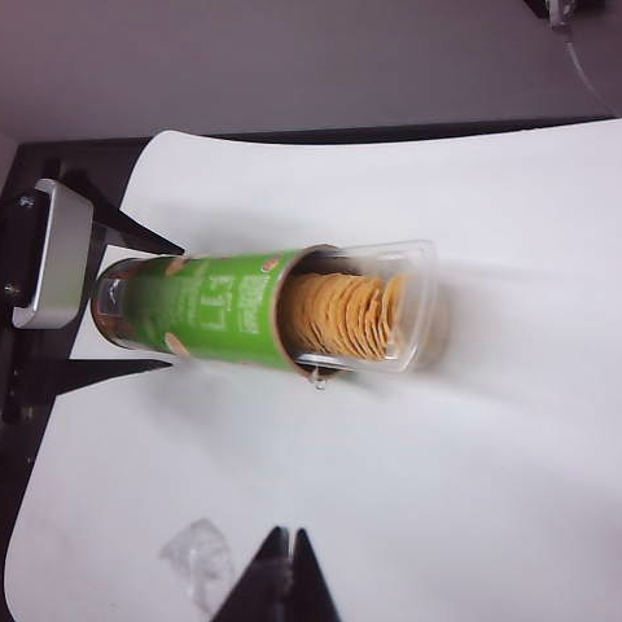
[request] can u tell if the can at <201, 311> is left or right of gripper
[reply] left
[request] Along the gripper's axis, how far is the can at <201, 311> ahead of the jaws?
[reply] 21.6 cm
